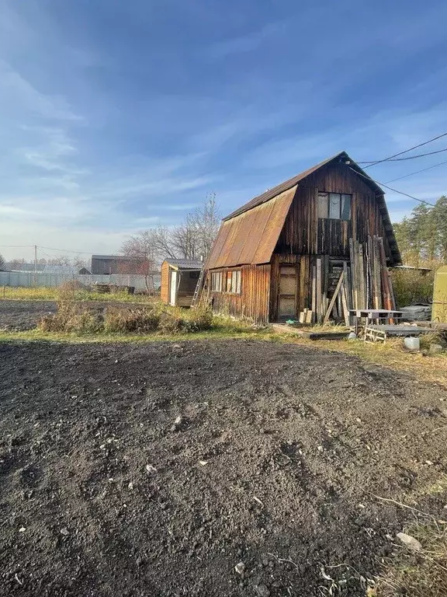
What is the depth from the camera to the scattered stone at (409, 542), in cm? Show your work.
Edges: (398, 532), (421, 551)
Real size across the view ≈ 19.2 cm
Size in the image = √((421 - 398)² + (551 - 532)²) = 30 px
Focal length ≈ 340 px
Distance = focal length · real size / size in the image = 340 · 19.2 / 30 = 217.6 cm
